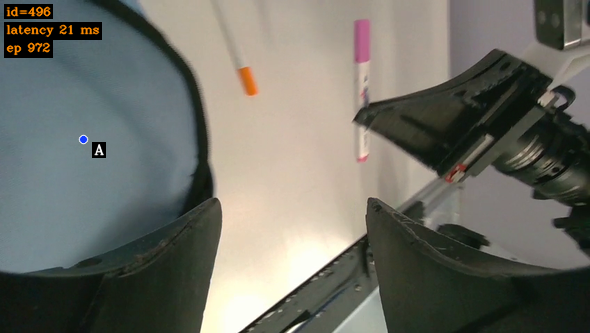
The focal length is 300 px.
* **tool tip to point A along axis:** 5 cm
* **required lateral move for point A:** Left
